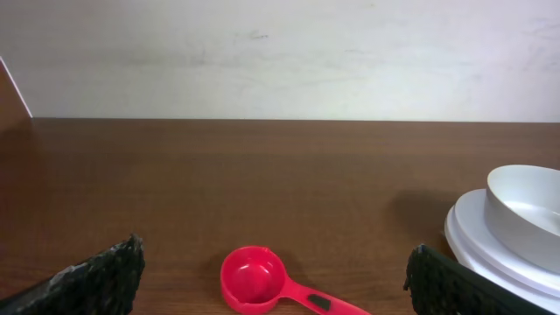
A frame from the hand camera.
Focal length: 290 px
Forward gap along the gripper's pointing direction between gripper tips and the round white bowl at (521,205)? 18.5 cm
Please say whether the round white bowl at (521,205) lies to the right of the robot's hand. yes
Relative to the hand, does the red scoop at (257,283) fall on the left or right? left
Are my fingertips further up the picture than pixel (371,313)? yes
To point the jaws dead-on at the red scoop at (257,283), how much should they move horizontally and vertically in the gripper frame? 2.1 cm to the left; 15.2 cm down
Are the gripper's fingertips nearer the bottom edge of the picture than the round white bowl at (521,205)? yes
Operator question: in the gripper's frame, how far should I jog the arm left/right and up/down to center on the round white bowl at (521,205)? 26.6 cm to the right; 11.1 cm down
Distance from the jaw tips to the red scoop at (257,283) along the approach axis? 11.8 cm
